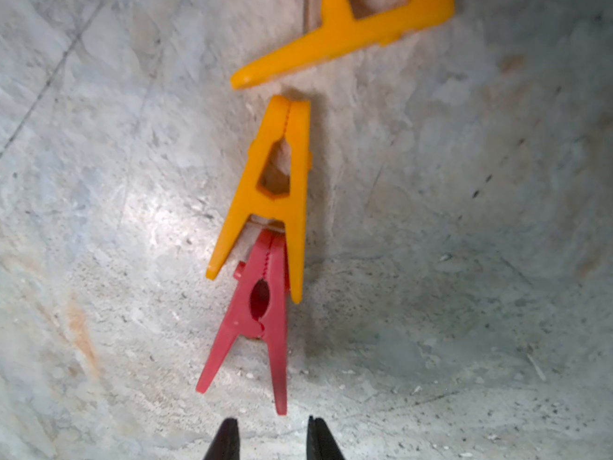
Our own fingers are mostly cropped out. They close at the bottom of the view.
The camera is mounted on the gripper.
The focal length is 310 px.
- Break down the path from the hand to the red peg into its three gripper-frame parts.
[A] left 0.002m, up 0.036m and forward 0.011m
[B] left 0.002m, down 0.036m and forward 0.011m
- [A] left 0.002m, up 0.036m and forward 0.011m
